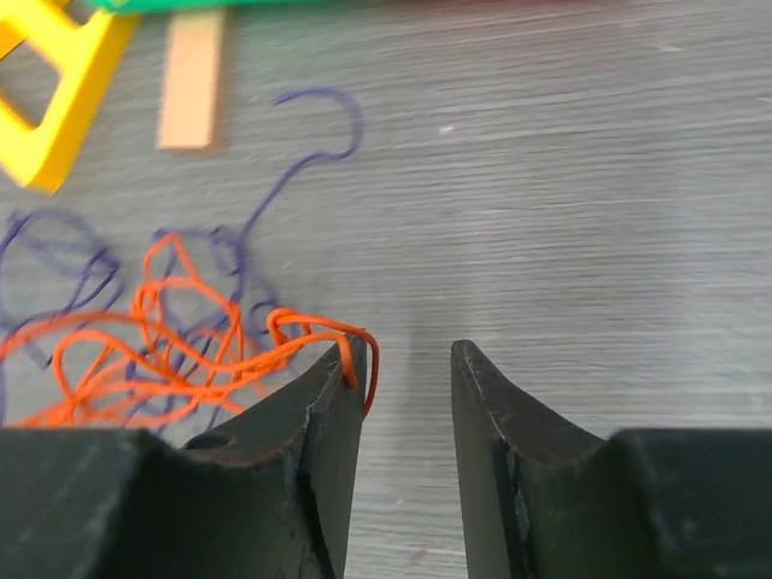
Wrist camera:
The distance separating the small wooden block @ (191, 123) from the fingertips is 6.3 inches.
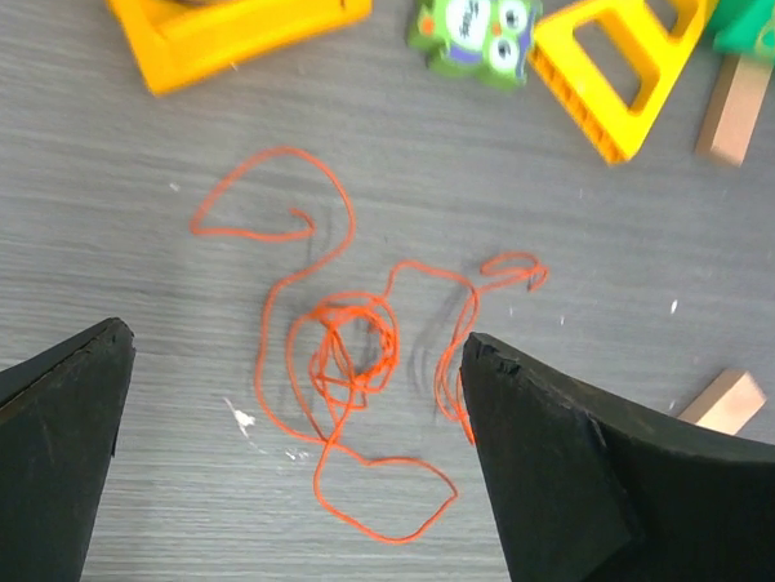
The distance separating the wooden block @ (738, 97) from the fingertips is 14.3 inches.
